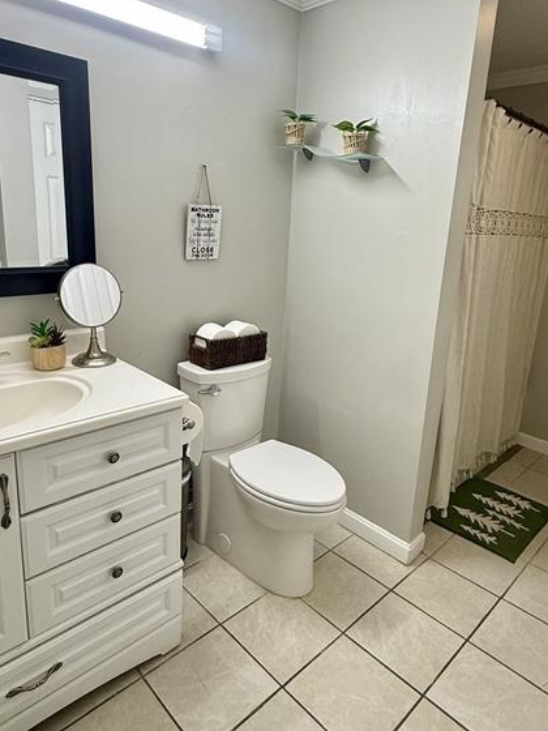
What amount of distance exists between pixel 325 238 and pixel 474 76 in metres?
0.81

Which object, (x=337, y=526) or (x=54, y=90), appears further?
(x=337, y=526)

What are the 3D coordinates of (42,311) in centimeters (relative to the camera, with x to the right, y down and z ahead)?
(-77, -18, 156)

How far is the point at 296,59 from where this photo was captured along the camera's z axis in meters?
2.05

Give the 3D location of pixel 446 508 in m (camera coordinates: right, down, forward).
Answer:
(0.86, 0.70, 2.45)

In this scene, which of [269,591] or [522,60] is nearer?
[269,591]

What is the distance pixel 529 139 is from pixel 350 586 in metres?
2.20

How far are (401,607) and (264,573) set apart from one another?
52cm

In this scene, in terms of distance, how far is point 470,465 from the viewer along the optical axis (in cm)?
270

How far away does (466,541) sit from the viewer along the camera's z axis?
2.27 m

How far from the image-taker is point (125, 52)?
155cm

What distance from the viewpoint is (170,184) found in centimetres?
178

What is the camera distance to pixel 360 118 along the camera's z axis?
1.89 metres

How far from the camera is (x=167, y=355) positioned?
197cm

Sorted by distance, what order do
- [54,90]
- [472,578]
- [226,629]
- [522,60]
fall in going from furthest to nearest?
[522,60] > [472,578] > [226,629] > [54,90]

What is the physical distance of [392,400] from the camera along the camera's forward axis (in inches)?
79.6

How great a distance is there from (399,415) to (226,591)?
96 cm

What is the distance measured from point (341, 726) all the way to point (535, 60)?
10.7 ft

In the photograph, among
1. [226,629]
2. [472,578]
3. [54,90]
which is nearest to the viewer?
[54,90]

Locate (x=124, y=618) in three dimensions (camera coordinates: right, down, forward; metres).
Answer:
(-0.43, 0.72, 1.42)

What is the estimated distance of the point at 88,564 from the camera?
1299 millimetres

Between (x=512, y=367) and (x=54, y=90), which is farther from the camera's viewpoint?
(x=512, y=367)

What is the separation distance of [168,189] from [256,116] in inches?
21.3
